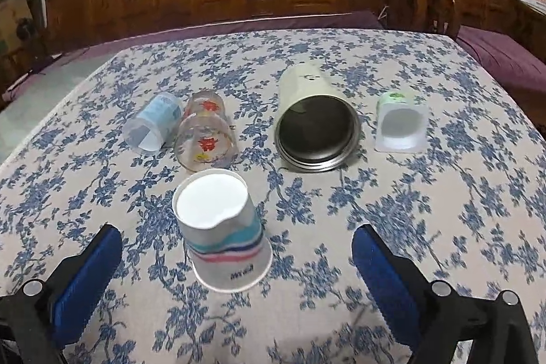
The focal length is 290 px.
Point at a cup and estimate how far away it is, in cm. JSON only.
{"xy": [229, 251], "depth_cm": 18.4}
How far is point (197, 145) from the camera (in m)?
0.37
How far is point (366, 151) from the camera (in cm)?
31.2
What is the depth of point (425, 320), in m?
0.06
